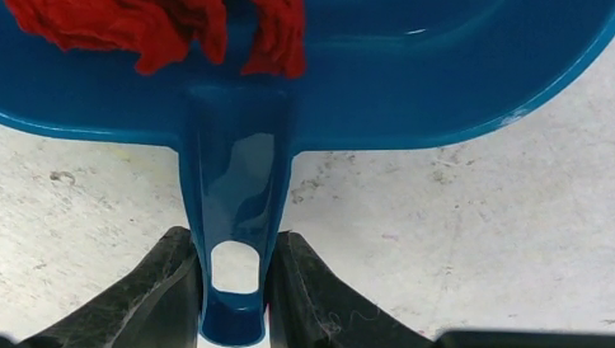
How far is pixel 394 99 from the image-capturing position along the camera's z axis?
0.334 ft

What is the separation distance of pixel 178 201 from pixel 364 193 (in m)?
0.051

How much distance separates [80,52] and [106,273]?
95 mm

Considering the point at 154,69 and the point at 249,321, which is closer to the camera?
the point at 154,69

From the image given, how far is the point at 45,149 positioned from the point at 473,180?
11.2 centimetres

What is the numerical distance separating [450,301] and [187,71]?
0.142 meters

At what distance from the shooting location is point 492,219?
0.169 metres

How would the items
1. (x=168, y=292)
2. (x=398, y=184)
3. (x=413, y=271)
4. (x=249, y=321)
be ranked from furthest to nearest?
(x=413, y=271) > (x=398, y=184) > (x=249, y=321) > (x=168, y=292)

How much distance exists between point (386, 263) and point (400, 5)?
9.7 centimetres

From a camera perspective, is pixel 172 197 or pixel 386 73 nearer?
pixel 386 73

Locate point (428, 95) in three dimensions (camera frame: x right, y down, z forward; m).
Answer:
(0.021, -0.014, 0.101)

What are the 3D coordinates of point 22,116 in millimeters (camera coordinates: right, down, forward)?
(-48, -10, 89)

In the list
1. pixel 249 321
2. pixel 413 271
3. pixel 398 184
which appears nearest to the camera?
pixel 249 321

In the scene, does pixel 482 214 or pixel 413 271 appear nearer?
pixel 482 214

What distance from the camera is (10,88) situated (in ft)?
0.295

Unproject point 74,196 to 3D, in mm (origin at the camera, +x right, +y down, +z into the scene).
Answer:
(-63, 6, 143)

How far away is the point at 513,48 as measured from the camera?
0.323 feet

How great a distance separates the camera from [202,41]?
0.316 ft

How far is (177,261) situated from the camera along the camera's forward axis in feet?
0.368

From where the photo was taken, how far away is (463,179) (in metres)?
0.154

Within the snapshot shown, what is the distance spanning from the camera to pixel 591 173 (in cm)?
15.7

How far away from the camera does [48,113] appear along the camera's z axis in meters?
0.091

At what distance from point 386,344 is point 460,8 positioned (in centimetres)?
6.5
